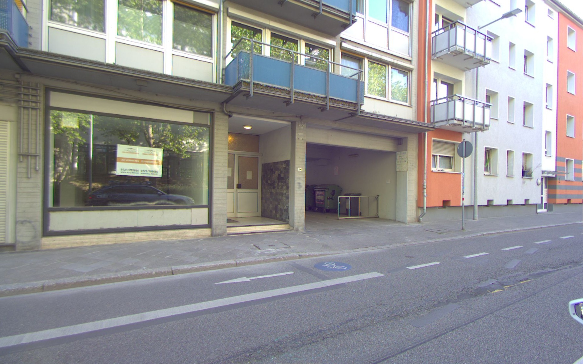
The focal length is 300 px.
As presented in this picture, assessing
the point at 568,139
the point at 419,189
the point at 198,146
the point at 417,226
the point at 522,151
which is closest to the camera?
the point at 198,146

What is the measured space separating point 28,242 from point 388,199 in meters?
11.8

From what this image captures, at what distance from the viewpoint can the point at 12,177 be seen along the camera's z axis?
20.0ft

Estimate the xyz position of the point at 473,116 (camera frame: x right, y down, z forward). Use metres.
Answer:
(7.40, -2.69, 12.29)

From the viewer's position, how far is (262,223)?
9258mm

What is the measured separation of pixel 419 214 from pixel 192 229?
8944mm

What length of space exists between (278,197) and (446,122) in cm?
728

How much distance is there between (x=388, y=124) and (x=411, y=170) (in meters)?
2.39

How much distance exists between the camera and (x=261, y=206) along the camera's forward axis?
37.6 feet

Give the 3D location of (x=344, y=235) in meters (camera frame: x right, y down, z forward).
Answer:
(1.53, 1.47, 8.92)

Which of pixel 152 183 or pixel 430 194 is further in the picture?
pixel 152 183

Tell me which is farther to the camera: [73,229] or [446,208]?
[446,208]

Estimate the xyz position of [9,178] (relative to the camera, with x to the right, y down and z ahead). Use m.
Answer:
(-5.83, -0.11, 6.13)

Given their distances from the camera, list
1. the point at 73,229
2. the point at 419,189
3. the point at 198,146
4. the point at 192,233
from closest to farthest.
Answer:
the point at 73,229 < the point at 192,233 < the point at 198,146 < the point at 419,189

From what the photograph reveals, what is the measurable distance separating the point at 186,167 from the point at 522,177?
17639 mm

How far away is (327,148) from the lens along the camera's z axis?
54.1ft

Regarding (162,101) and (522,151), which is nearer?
(162,101)

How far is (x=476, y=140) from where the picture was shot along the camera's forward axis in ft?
47.3

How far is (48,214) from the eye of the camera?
21.2 ft

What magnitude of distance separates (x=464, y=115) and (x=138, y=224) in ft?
39.7

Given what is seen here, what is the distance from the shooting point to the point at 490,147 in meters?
15.4

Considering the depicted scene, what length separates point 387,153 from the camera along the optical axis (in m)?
13.1

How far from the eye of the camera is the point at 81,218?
6761 millimetres
